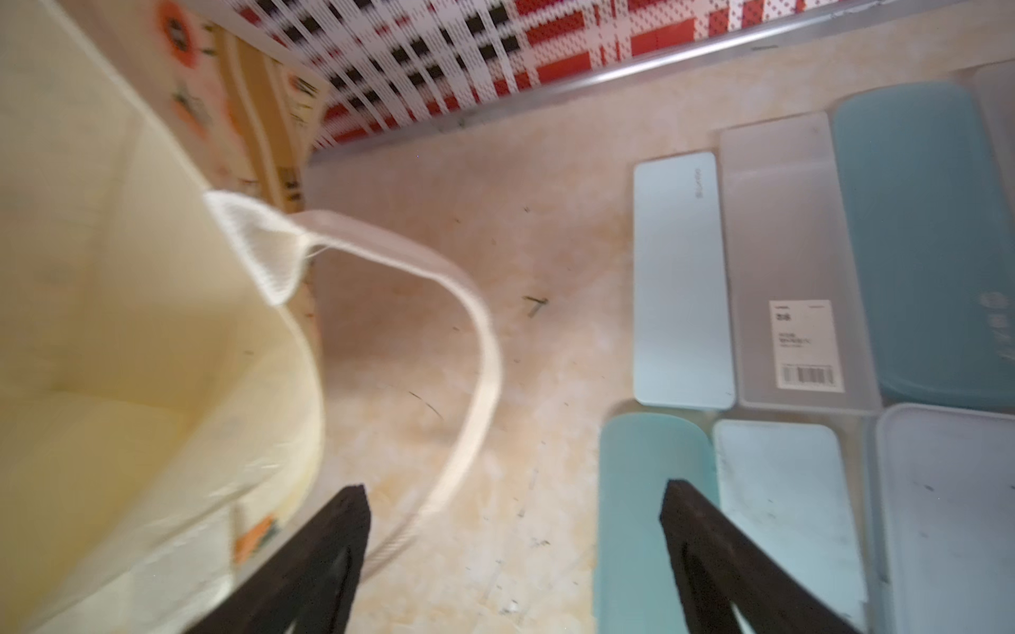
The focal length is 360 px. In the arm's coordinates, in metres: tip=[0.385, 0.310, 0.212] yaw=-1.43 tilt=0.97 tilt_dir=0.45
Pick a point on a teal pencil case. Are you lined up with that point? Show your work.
Teal pencil case: pixel (647, 521)
Where the gripper would land if it went straight down: (621, 503)
Gap right in the picture ≈ 0.017 m
Gap up in the picture ≈ -0.010 m
Picture right, in the arm's axes = (cos(yaw), sin(yaw)) = (cos(-1.43), sin(-1.43)) = (0.140, -0.990)
Picture up, in the arm's axes = (-sin(yaw), cos(yaw)) = (0.990, 0.140)
Move = gap right × picture right + gap up × picture up = 0.017 × (0.140, -0.990) + (-0.010) × (0.990, 0.140) = (-0.008, -0.018) m
Goal = tip + move = (0.385, 0.310) + (-0.008, -0.018) = (0.377, 0.292) m
Length of the move = √((-0.008)² + (-0.018)²) = 0.01970 m
Lined up (within 0.02 m)? 0.01970 < 0.02, so yes
